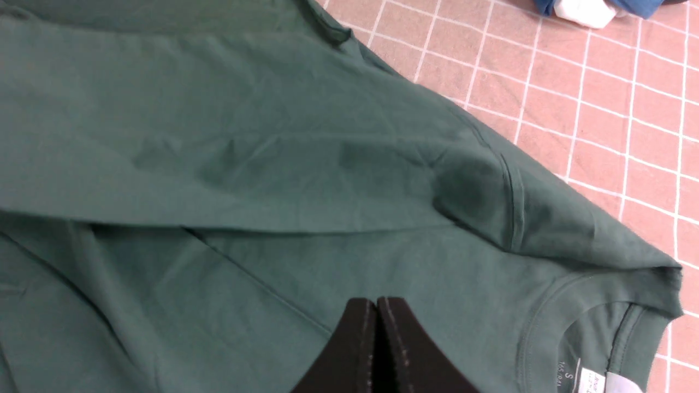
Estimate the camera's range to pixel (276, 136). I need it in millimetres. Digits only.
395
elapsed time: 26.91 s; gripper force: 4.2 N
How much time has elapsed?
The elapsed time is 26.91 s.
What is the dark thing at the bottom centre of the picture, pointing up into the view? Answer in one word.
gripper
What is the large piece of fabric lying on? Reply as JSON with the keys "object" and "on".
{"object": "fabric", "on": "checked surface"}
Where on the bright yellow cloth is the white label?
The cloth is dark green, not yellow, and the white label is near the bottom right of the picture.
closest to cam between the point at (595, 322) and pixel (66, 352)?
pixel (66, 352)
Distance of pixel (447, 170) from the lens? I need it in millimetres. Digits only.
400
